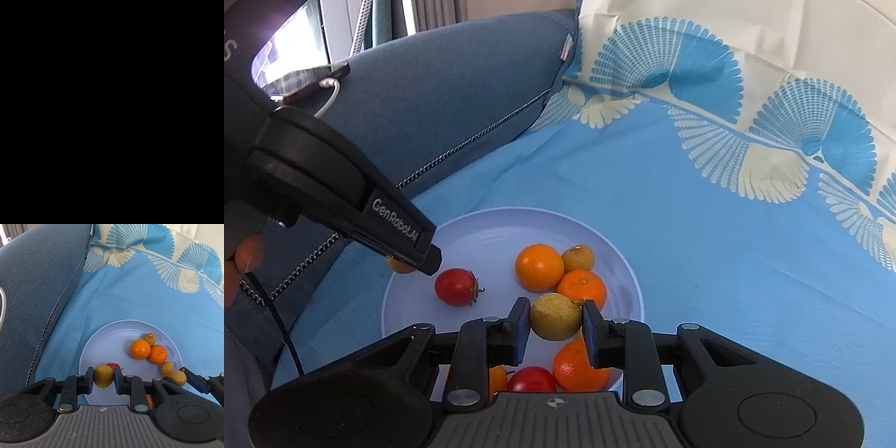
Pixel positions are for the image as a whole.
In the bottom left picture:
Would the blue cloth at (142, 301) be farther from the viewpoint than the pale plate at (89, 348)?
yes
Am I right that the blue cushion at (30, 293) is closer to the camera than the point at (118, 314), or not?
yes
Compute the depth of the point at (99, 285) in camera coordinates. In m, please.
Close to 0.302 m.
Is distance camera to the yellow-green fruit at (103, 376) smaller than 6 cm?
no
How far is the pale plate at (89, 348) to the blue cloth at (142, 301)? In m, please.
It comes to 0.180 m.
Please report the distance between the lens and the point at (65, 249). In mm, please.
I'd estimate 221 mm.
